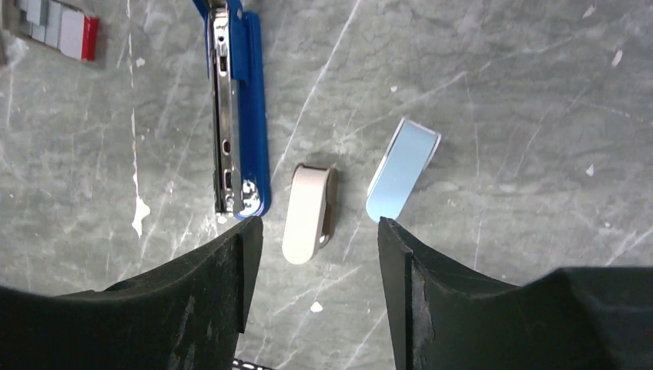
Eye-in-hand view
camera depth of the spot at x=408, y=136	7.9 inches
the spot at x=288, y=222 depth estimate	8.7 inches
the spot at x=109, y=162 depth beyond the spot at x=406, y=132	3.6 inches
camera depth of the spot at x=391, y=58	8.8 inches
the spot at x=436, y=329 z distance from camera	2.6 inches
